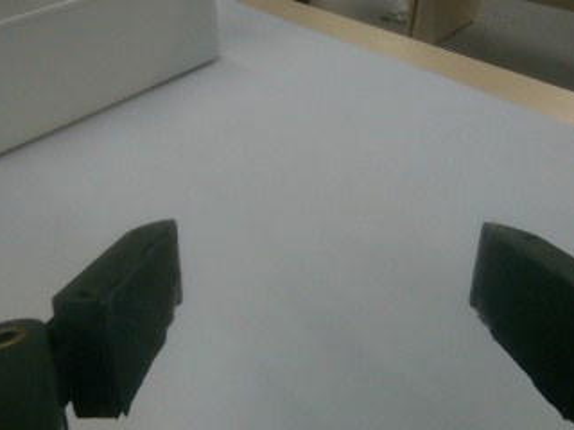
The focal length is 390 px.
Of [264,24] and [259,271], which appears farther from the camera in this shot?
[264,24]

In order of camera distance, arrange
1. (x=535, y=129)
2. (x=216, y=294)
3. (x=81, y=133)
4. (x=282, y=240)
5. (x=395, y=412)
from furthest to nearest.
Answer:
(x=81, y=133) → (x=535, y=129) → (x=282, y=240) → (x=216, y=294) → (x=395, y=412)

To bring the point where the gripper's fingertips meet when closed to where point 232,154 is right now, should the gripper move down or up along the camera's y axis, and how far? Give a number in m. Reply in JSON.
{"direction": "up", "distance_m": 0.054}

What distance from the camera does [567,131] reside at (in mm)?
311

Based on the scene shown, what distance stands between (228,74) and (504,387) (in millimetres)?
352

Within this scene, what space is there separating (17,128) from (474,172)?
36.4 centimetres

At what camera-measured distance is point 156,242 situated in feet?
0.279

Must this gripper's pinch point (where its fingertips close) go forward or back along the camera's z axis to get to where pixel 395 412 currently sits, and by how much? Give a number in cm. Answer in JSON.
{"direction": "forward", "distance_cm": 6.8}

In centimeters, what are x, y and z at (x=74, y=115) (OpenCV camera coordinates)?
(-18.9, -8.8, 34.5)

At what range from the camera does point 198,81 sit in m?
0.391

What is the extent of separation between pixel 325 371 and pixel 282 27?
0.409 meters

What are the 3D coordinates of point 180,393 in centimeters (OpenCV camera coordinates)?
(-5.3, 8.8, 19.2)

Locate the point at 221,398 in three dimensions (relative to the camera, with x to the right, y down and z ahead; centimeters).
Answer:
(-3.2, 9.0, 19.0)

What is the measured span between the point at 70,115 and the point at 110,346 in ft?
1.115

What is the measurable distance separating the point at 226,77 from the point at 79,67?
5.23 inches

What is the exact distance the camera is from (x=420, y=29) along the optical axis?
1.731 metres

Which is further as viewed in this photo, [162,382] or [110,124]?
[110,124]

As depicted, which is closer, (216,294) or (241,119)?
(216,294)

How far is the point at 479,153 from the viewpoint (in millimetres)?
299

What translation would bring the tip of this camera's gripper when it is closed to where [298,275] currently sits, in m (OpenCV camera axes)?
(-0.003, 0.029, 0.121)

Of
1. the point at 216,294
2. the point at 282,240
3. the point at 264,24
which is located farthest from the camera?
the point at 264,24

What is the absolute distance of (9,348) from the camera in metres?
0.059

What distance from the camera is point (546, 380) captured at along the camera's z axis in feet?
0.244

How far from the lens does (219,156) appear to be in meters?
0.312

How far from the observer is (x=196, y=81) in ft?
1.285

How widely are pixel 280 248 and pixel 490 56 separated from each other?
1.942m

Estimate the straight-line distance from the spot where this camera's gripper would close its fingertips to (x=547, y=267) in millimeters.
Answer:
56
